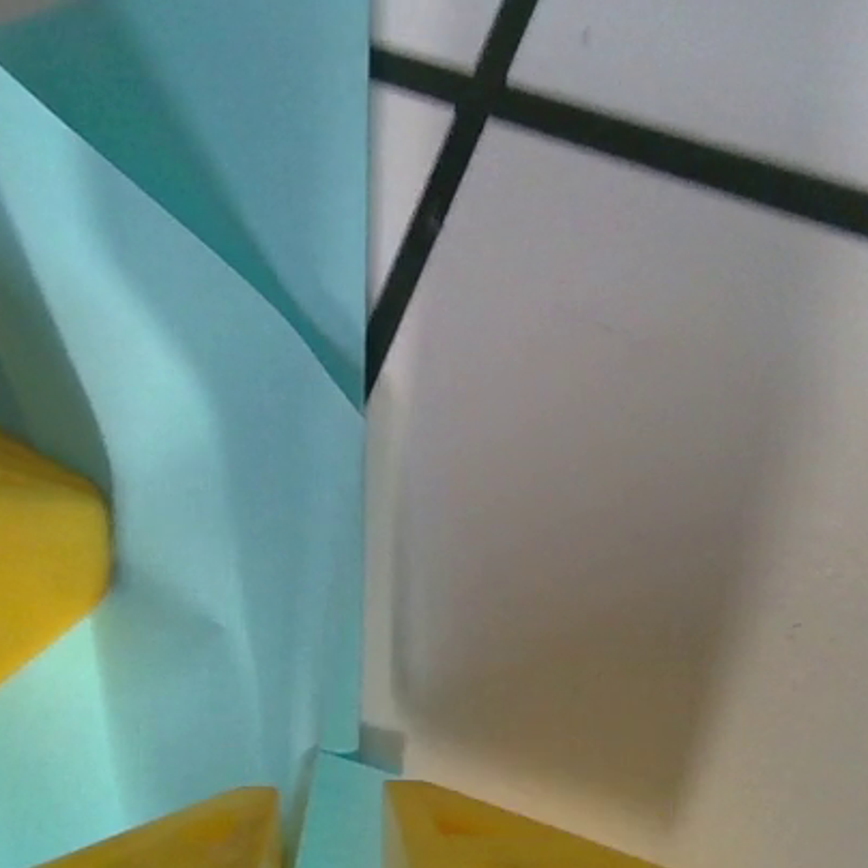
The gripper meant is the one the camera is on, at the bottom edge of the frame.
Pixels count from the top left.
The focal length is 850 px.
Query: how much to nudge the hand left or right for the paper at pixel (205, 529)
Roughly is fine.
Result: 16 mm left
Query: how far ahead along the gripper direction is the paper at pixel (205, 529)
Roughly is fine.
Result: 30 mm
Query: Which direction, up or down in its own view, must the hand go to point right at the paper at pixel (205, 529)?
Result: Up
